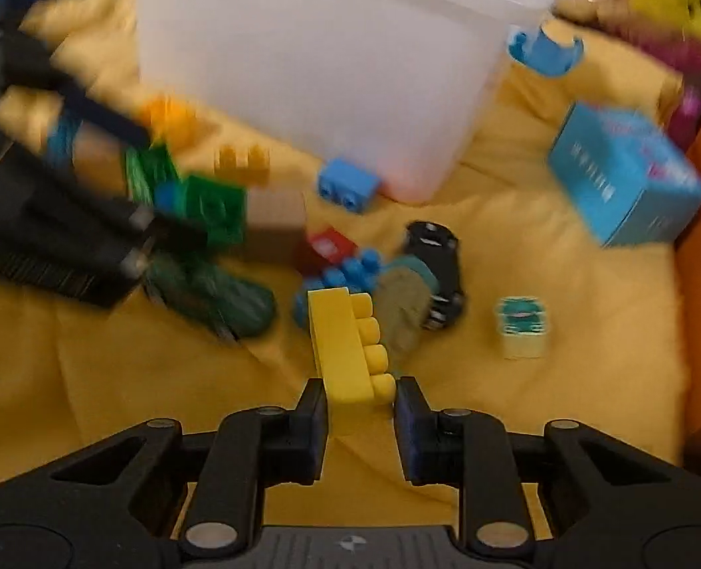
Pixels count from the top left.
**Question:** I need to know if the spot at (496, 317) is closer than 10 centimetres to the camera. Write 1 for yes and 0 for no.
**Answer:** 0

**Question:** I need to know if the spot at (407, 151) is closer than 10 centimetres to the camera. Write 1 for yes and 0 for no.
**Answer:** 0

**Question:** I need to know if the spot at (497, 60) is closer than 50 centimetres to the camera. Write 1 for yes and 0 for no.
**Answer:** 1

**Question:** I need to know if the spot at (278, 263) is closer than 20 centimetres to the camera. Write 1 for yes and 0 for no.
**Answer:** 0

**Question:** I need to know if the spot at (369, 319) is closer than 7 centimetres to the camera. Write 1 for yes and 0 for no.
**Answer:** 0

